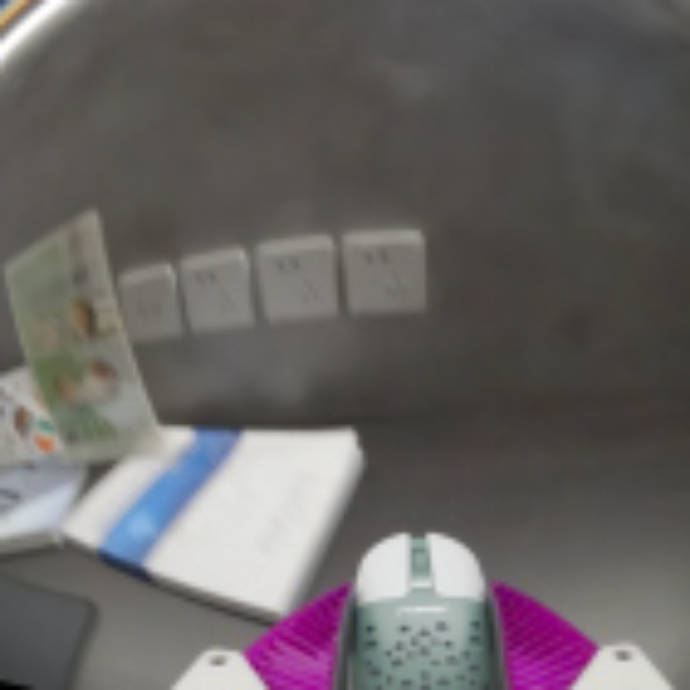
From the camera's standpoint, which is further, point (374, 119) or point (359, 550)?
point (374, 119)

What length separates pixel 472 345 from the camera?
19.71 inches

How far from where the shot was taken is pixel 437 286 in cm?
48.3

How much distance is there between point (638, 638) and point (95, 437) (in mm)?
654

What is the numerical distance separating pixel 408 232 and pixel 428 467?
26.1cm

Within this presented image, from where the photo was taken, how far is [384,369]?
0.522 metres

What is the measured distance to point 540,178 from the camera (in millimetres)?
429

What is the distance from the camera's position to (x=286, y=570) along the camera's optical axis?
29.8cm

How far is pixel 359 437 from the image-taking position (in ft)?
1.670

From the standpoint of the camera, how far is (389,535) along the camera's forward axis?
35.4 cm

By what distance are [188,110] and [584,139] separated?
1.529ft

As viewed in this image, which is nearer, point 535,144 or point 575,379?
point 535,144

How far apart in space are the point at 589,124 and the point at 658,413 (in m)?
0.406

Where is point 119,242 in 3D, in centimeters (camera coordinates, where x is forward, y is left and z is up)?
(50.0, 30.2, 14.8)

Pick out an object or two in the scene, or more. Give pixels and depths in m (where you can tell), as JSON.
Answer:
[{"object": "blue-edged book", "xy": [119, 506], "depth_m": 0.394}, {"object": "grey table", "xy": [599, 491], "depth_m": 0.363}, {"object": "white mouse", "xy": [423, 648]}]

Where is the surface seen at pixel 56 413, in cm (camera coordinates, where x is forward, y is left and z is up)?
(51.5, 43.1, -7.3)

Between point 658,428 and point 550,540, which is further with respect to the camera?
point 658,428

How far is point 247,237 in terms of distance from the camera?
1.599 ft
